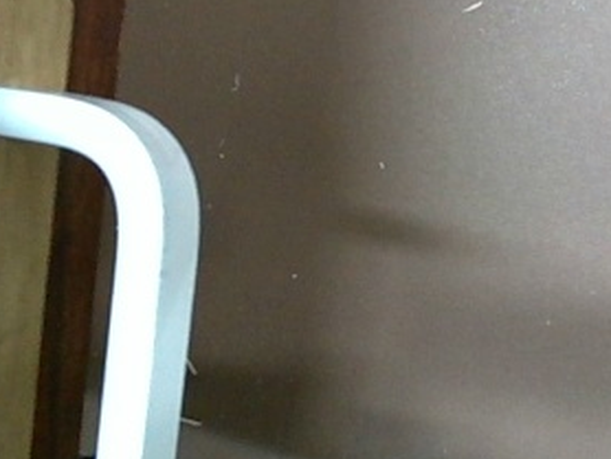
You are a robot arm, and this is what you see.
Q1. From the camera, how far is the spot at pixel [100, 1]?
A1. I'd estimate 17.1 cm.

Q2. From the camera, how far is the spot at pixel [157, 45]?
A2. I'd estimate 29.2 cm.

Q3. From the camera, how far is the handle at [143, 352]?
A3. I'd estimate 13.1 cm.

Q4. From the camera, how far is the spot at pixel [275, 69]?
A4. I'd estimate 27.6 cm.

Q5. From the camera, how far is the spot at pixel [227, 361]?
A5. I'd estimate 29.5 cm.

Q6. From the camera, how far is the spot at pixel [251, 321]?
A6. I'd estimate 29.0 cm.

